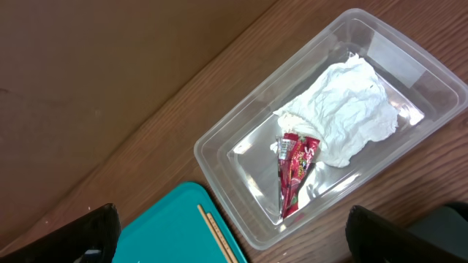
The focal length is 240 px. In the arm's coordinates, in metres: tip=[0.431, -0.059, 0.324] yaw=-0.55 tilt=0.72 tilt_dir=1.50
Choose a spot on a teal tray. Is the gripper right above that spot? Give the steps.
Teal tray: pixel (168, 237)
Going straight down, the gripper lands at: (307, 188)
Gap right in the image ≈ -0.278 m
Gap up in the image ≈ -0.102 m
Image right, in the arm's axes = (cos(yaw), sin(yaw)) = (cos(-0.55), sin(-0.55)) = (0.853, -0.523)
Image up, in the arm's axes = (-sin(yaw), cos(yaw)) = (0.523, 0.853)
Move = gap right · image right + gap up · image up = -0.278 · (0.853, -0.523) + (-0.102) · (0.523, 0.853) = (-0.290, 0.058) m
Target = tip + move = (0.431, -0.059) + (-0.290, 0.058) = (0.141, -0.001) m
Distance to move = √((-0.290)² + 0.058²) = 0.296 m
Lined up (within 0.02 m)? 0.296 ≥ 0.02, so no
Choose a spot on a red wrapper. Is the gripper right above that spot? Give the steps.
Red wrapper: pixel (295, 161)
Going straight down, the gripper lands at: (307, 188)
Gap right in the image ≈ -0.011 m
Gap up in the image ≈ 0.041 m
Image right, in the arm's axes = (cos(yaw), sin(yaw)) = (cos(-0.55), sin(-0.55)) = (0.853, -0.523)
Image up, in the arm's axes = (-sin(yaw), cos(yaw)) = (0.523, 0.853)
Move = gap right · image right + gap up · image up = -0.011 · (0.853, -0.523) + 0.041 · (0.523, 0.853) = (0.012, 0.041) m
Target = tip + move = (0.431, -0.059) + (0.012, 0.041) = (0.443, -0.018) m
Distance to move = √(0.012² + 0.041²) = 0.043 m
Lined up (within 0.02 m)? 0.043 ≥ 0.02, so no
